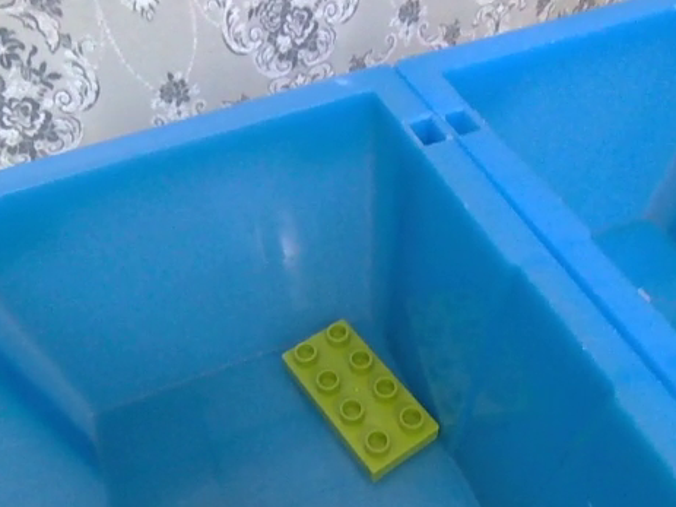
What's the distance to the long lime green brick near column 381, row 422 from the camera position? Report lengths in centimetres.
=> 21.6 centimetres
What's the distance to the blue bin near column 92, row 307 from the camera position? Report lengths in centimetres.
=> 19.1 centimetres
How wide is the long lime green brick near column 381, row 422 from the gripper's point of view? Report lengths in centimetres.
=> 3.1 centimetres
